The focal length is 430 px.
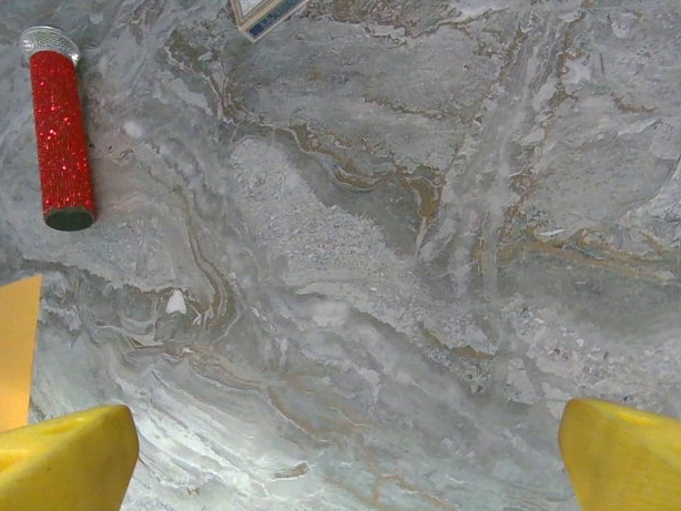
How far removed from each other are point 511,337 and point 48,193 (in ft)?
1.26

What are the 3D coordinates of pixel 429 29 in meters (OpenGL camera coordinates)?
(0.053, 0.134, -0.255)

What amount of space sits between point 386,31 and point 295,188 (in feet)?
0.37

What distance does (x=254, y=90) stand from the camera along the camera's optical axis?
32.2cm

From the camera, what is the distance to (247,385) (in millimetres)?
273

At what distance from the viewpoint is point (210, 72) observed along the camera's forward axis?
0.35m

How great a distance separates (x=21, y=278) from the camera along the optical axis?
0.45 m

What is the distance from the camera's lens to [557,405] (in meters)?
0.19

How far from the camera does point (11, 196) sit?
0.49 metres

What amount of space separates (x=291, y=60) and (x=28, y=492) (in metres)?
0.30

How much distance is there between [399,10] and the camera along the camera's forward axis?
0.882 ft

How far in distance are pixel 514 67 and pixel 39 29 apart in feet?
1.51

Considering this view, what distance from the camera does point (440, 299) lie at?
221 mm

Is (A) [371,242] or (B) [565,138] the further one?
(A) [371,242]

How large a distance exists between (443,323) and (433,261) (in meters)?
0.03

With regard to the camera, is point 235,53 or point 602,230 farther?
point 235,53

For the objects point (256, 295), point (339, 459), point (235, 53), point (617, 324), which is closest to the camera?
point (617, 324)

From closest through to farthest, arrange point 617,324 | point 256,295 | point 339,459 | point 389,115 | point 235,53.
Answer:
1. point 617,324
2. point 339,459
3. point 389,115
4. point 256,295
5. point 235,53

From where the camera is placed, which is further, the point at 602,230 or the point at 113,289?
the point at 113,289

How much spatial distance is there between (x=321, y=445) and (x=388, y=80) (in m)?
0.22

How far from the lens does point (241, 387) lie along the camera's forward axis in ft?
0.90

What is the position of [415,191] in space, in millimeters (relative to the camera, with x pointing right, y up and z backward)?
(41, 36, -240)

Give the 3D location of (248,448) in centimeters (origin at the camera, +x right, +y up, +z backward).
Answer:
(-5.6, -11.8, -26.4)
